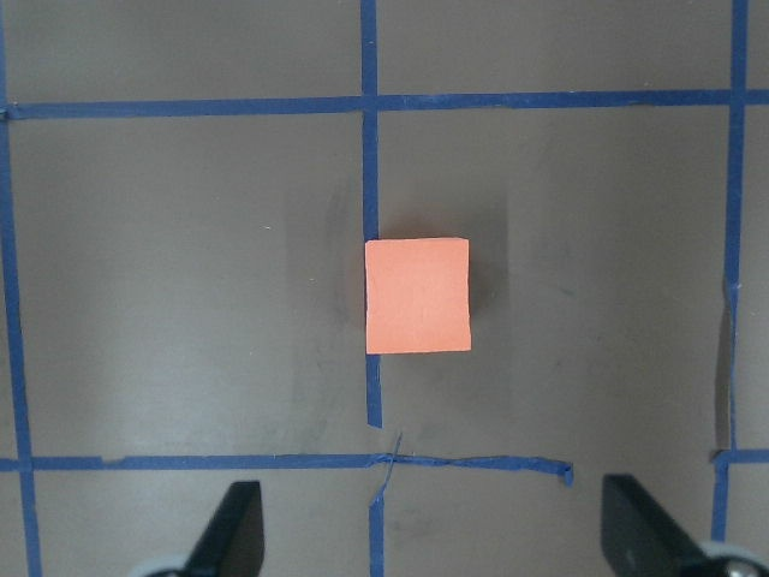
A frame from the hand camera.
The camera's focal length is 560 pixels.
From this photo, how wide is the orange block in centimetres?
5.7
